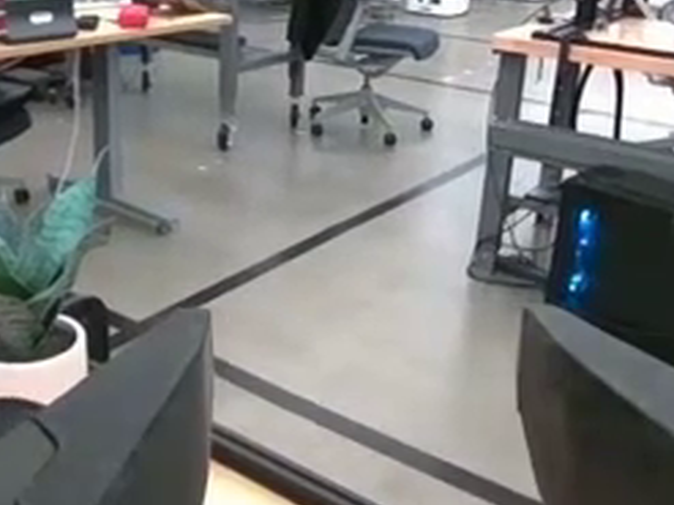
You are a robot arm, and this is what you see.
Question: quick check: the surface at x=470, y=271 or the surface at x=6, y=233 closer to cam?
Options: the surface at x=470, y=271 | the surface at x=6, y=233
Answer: the surface at x=6, y=233

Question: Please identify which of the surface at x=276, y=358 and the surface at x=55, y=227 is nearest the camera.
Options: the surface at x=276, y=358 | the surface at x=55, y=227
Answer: the surface at x=55, y=227

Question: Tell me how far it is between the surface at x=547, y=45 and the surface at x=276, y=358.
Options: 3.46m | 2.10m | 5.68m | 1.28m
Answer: 1.28m

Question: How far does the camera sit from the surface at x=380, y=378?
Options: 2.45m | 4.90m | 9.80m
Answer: 2.45m

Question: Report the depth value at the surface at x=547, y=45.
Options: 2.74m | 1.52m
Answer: 2.74m

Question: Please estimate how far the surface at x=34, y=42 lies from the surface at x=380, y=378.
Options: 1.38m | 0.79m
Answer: 1.38m

